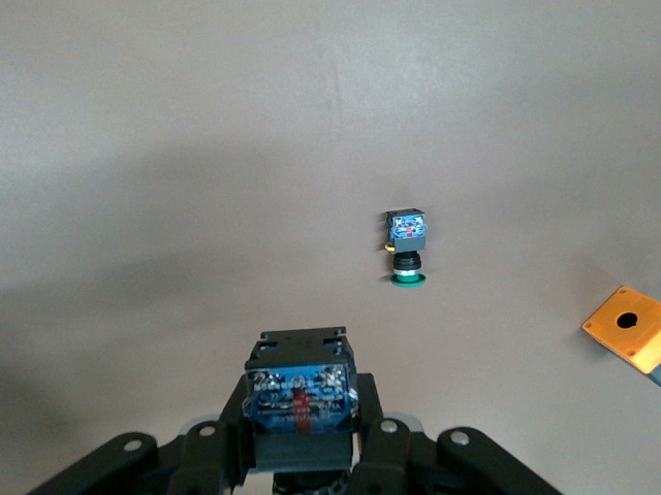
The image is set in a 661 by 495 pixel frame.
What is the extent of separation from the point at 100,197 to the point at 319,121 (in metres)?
0.222

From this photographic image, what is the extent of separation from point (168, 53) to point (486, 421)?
0.565 metres

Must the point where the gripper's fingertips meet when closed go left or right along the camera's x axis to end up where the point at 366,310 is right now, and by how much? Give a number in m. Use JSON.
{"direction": "right", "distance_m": 0.049}

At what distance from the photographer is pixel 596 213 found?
17.88 inches

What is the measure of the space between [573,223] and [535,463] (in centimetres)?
35.8

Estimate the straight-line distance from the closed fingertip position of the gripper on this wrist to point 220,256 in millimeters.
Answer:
275

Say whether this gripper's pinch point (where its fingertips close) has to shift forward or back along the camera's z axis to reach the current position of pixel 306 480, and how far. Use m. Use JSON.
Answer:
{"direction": "back", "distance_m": 0.035}

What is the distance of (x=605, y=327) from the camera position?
47.3cm

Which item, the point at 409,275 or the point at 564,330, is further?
the point at 564,330

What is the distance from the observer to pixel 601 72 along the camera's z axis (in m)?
0.404

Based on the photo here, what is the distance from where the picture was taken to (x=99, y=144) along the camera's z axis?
365 millimetres

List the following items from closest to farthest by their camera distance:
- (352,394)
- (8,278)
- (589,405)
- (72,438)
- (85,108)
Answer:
(352,394) < (85,108) < (8,278) < (72,438) < (589,405)

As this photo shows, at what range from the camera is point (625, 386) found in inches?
21.43

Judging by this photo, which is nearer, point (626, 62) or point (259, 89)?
point (259, 89)

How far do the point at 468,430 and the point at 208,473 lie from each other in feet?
0.225

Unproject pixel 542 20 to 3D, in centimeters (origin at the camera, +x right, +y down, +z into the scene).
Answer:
(20.2, -22.1, 38.0)

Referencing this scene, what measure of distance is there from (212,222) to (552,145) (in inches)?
14.35

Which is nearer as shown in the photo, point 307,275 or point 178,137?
point 178,137

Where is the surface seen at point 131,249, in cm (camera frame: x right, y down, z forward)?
(-20.1, 0.0, 39.8)

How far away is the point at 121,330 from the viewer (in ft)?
1.387

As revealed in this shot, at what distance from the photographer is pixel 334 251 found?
427mm

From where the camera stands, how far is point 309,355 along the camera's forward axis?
13.5cm

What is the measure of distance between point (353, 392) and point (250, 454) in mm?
41

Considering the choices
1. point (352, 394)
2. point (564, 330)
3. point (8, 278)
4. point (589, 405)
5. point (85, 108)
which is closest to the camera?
point (352, 394)

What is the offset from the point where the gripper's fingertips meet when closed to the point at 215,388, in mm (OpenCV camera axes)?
(-125, 101, 295)

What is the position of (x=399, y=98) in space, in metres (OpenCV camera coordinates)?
(0.064, -0.146, 0.386)

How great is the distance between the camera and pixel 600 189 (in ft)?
1.460
